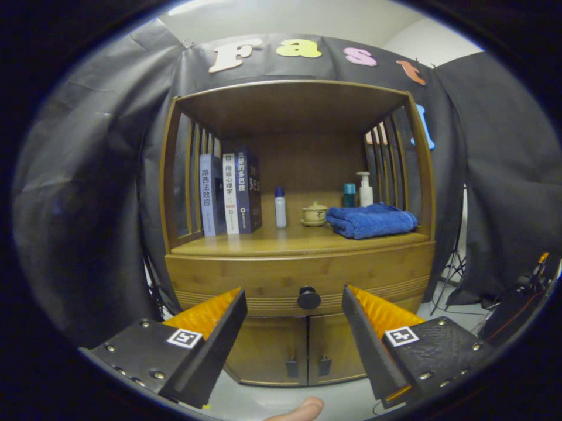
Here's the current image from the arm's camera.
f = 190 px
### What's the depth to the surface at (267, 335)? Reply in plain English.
The z-distance from the camera to the surface at (267, 335) is 325 mm.

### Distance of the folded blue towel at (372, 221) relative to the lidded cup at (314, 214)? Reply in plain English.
Measured in 3D, the distance from the lidded cup at (314, 214) to the folded blue towel at (372, 221) is 218 mm.

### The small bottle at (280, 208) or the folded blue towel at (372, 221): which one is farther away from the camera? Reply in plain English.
In this photo, of the small bottle at (280, 208) and the folded blue towel at (372, 221), the more distant one is the small bottle.

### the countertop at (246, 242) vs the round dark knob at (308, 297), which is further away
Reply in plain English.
Between the countertop at (246, 242) and the round dark knob at (308, 297), the one lying at greater depth is the countertop.

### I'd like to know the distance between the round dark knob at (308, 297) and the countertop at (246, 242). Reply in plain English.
The vector from the round dark knob at (308, 297) to the countertop at (246, 242) has a length of 190 mm.

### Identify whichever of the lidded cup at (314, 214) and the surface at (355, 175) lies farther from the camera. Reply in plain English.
Of the lidded cup at (314, 214) and the surface at (355, 175), the one farther from the camera is the surface at (355, 175).

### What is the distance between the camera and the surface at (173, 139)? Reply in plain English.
The camera is separated from the surface at (173, 139) by 335 mm.

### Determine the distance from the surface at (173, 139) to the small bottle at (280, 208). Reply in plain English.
As the crow flies, the surface at (173, 139) to the small bottle at (280, 208) is 370 mm.

